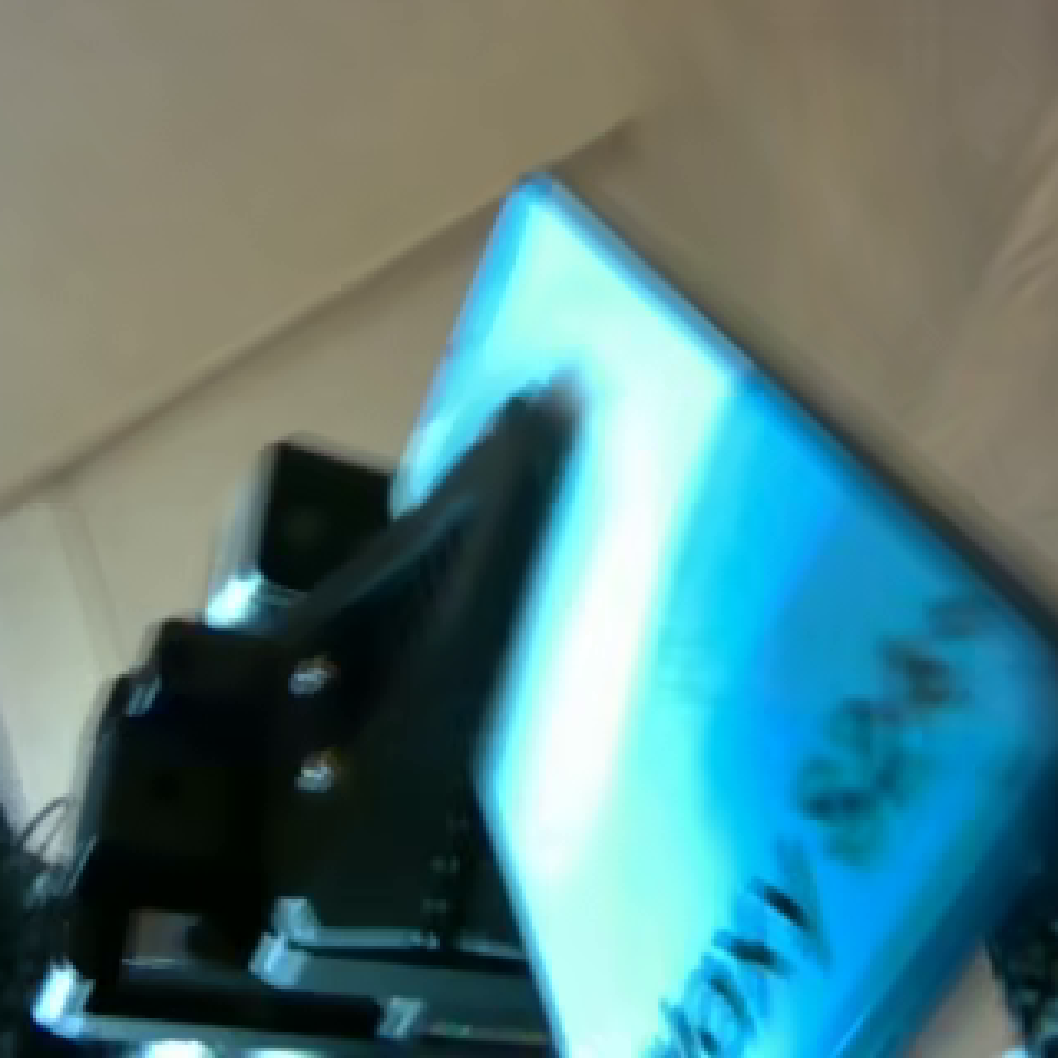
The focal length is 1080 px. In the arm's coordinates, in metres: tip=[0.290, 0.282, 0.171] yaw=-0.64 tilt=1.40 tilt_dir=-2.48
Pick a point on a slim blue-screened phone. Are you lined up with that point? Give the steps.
Slim blue-screened phone: pixel (791, 748)
Going straight down, the gripper lands at: (809, 691)
Gap right in the picture ~ 0.005 m
Gap up in the picture ~ -0.001 m
Picture right, in the arm's axes = (cos(yaw), sin(yaw)) = (cos(-0.64), sin(-0.64)) = (0.802, -0.597)
Picture up, in the arm's axes = (-sin(yaw), cos(yaw)) = (0.597, 0.802)
Move = gap right * picture right + gap up * picture up = 0.005 * (0.802, -0.597) + (-0.001) * (0.597, 0.802) = (0.003, -0.004) m
Target = tip + move = (0.290, 0.282) + (0.003, -0.004) = (0.293, 0.278) m
Distance to move = sqrt(0.003**2 + (-0.004)**2) = 0.005 m
Lined up (within 0.02 m)? 0.005 < 0.02, so yes
